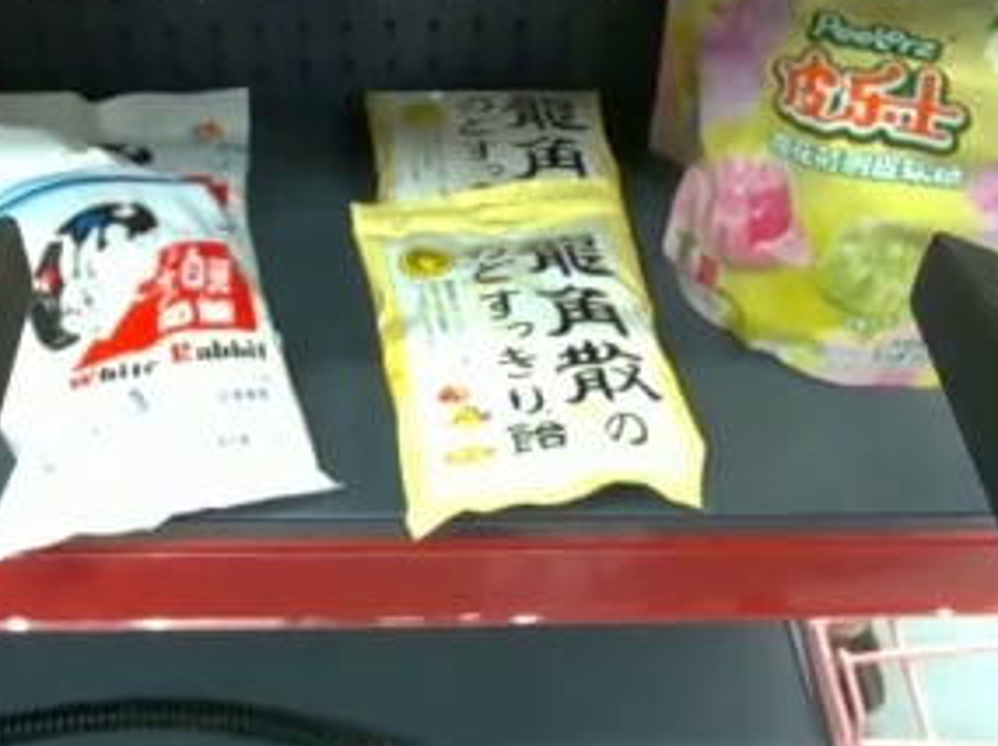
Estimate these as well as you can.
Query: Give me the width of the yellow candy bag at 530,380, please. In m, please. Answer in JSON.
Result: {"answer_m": 0.114}
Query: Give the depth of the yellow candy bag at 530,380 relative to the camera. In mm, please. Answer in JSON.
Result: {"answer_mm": 473}
